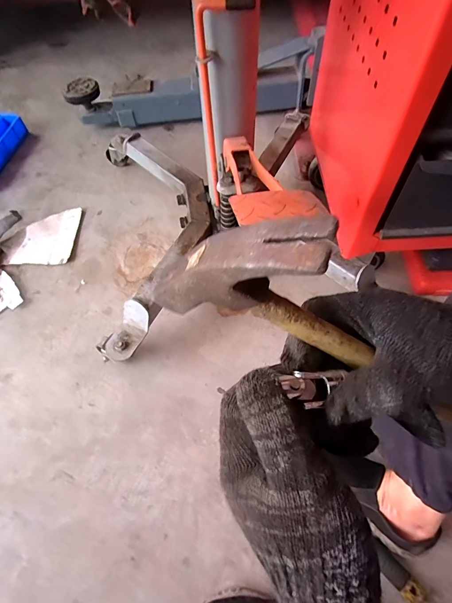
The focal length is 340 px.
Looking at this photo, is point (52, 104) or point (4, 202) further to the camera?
point (52, 104)

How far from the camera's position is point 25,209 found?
3.374 ft

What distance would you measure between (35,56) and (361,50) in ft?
5.55

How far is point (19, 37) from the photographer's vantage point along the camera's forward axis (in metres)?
1.65

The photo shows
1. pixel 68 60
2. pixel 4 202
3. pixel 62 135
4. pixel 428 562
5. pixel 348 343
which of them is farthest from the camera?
pixel 68 60

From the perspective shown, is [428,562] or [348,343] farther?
[428,562]

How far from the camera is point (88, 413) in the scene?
716 mm

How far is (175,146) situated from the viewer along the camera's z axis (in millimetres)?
1145

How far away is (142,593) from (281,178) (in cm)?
106.2

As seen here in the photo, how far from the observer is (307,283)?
842 mm

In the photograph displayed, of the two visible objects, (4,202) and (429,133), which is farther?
(4,202)

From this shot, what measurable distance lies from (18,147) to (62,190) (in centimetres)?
33.9

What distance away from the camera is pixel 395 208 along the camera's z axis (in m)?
0.56

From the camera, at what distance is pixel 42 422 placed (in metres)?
0.71

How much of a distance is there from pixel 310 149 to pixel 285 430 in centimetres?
107.0

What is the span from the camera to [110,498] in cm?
63.4

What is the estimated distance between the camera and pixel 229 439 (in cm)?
20.3

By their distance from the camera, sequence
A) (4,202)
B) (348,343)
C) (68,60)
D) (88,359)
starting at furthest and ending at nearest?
(68,60) > (4,202) > (88,359) > (348,343)

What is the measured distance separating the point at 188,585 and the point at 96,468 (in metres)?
0.26

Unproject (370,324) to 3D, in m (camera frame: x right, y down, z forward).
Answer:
(0.092, 0.015, 0.216)

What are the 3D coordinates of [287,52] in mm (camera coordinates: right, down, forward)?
(198, -805, 1098)

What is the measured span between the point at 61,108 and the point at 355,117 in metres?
1.08

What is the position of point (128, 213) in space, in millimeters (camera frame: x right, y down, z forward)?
(-292, -265, 1020)
